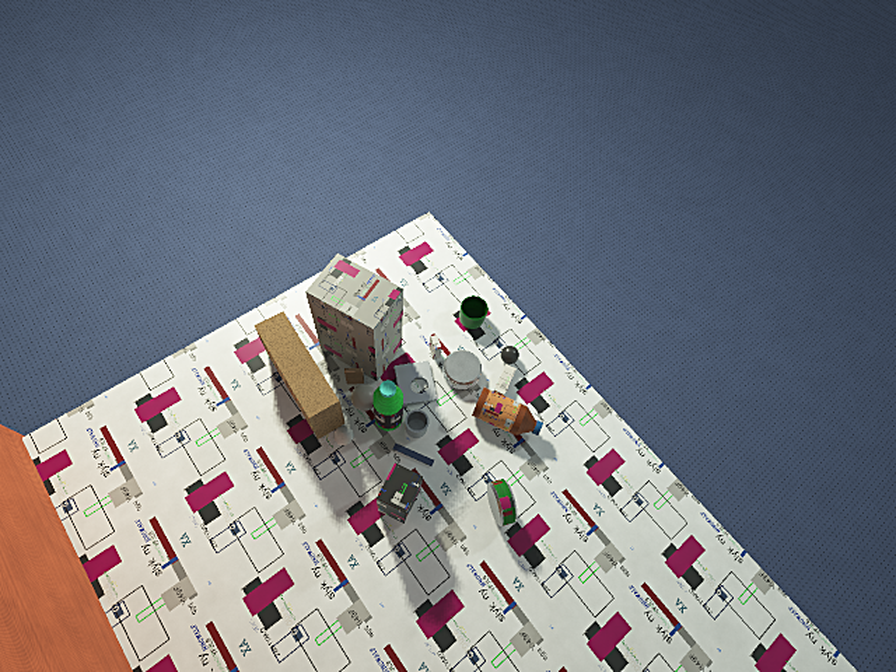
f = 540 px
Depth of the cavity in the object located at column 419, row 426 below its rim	4.4 cm
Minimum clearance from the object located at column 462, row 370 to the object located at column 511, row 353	5.2 cm
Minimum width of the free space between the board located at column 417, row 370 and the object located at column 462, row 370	2.5 cm
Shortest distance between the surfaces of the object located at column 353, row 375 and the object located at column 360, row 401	1.4 cm
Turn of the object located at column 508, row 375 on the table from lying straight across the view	65°
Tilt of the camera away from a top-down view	28°
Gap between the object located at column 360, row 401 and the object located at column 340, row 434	4.2 cm
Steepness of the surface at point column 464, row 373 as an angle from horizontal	0°
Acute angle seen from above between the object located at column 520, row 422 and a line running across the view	24°
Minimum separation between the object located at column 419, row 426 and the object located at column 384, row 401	0.9 cm
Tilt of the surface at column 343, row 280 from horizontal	0°
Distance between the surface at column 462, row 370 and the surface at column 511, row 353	11.8 cm
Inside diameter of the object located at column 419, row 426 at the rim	4.2 cm
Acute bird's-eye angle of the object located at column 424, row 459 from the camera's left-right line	23°
